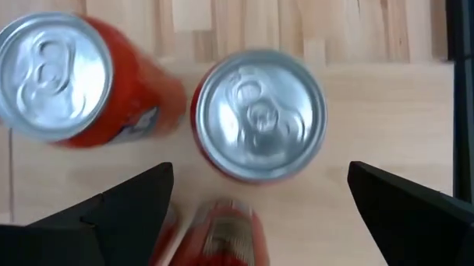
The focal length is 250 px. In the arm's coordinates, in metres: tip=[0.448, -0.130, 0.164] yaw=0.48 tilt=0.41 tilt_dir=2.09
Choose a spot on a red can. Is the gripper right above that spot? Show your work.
Red can: at (84, 95)
Where the gripper would land: (263, 170)
Gap right in the picture ≈ -0.075 m
Gap up in the picture ≈ 0.031 m
Picture right, in the arm's axes = (cos(yaw), sin(yaw)) = (cos(0.48), sin(0.48)) = (0.887, 0.462)
Picture up, in the arm's axes = (-sin(yaw), cos(yaw)) = (-0.462, 0.887)
Move = gap right * picture right + gap up * picture up = -0.075 * (0.887, 0.462) + 0.031 * (-0.462, 0.887) = (-0.081, -0.007) m
Goal = tip + move = (0.448, -0.130) + (-0.081, -0.007) = (0.367, -0.137) m
Length of the move = sqrt((-0.081)^2 + (-0.007)^2) = 0.081 m
Lined up (within 0.02 m)? 0.081 >= 0.02, so no
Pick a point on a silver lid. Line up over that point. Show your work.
Silver lid: at (53, 70)
Where the gripper would land: (263, 170)
Gap right in the picture ≈ -0.089 m
Gap up in the picture ≈ 0.042 m
Picture right, in the arm's axes = (cos(yaw), sin(yaw)) = (cos(0.48), sin(0.48)) = (0.887, 0.462)
Picture up, in the arm's axes = (-sin(yaw), cos(yaw)) = (-0.462, 0.887)
Move = gap right * picture right + gap up * picture up = -0.089 * (0.887, 0.462) + 0.042 * (-0.462, 0.887) = (-0.098, -0.004) m
Goal = tip + move = (0.448, -0.130) + (-0.098, -0.004) = (0.350, -0.134) m
Length of the move = sqrt((-0.098)^2 + (-0.004)^2) = 0.098 m
Lined up before moving (within 0.02 m)? 0.098 >= 0.02, so no
